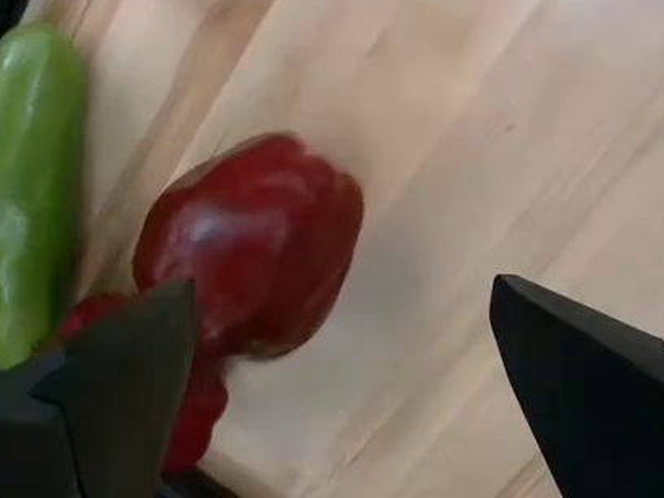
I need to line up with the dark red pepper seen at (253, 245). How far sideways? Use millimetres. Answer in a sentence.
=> Relative to the jaws, the side-to-side position of the dark red pepper seen at (253, 245) is 26 mm to the left.
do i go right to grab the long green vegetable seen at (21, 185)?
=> No
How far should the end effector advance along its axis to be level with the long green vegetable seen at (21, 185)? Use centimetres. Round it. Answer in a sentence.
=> Measured along the approach axis, the fingertips are short of the long green vegetable seen at (21, 185) by 11 cm.
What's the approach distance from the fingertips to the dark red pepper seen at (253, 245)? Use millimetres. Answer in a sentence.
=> Ignoring sideways offset, the dark red pepper seen at (253, 245) is ahead of the fingertips along the tool axis by 56 mm.
